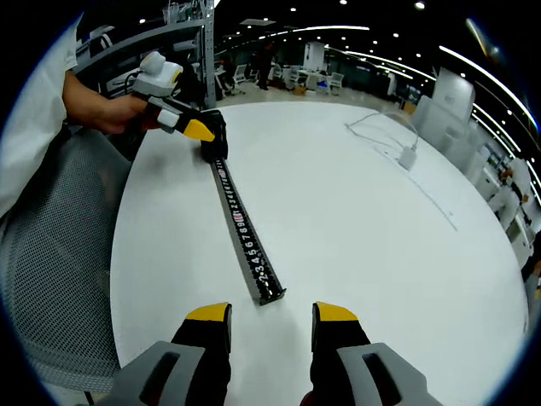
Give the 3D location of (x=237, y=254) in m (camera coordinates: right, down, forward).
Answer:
(-0.035, 0.054, 0.182)

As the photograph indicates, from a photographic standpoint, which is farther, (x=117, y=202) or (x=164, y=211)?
(x=117, y=202)

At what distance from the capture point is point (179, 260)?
0.558 feet

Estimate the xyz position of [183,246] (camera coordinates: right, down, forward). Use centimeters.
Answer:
(-9.8, 4.7, 18.2)

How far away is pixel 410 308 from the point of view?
138 millimetres

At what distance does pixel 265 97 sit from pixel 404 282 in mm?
3679

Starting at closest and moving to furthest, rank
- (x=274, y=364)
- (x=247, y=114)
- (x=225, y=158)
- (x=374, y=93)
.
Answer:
(x=274, y=364), (x=225, y=158), (x=247, y=114), (x=374, y=93)

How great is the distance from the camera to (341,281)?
0.17 meters

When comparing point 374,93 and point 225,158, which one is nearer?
point 225,158

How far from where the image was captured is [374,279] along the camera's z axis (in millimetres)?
167

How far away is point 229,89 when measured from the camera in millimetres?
3472

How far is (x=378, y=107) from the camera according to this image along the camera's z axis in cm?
335.0

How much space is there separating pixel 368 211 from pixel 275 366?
9.04 inches

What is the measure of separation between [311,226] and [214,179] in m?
0.16

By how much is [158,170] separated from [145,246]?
17.8 cm

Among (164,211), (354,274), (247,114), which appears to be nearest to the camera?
(354,274)

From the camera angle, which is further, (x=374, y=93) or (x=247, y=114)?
(x=374, y=93)

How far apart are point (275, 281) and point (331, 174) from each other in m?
0.21

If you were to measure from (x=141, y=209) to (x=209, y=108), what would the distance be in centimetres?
101.2

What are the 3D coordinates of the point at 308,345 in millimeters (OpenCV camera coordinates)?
(34, 126, 121)

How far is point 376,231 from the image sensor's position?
0.703ft

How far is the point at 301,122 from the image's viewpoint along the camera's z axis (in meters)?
0.45

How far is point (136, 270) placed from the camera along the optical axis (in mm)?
152
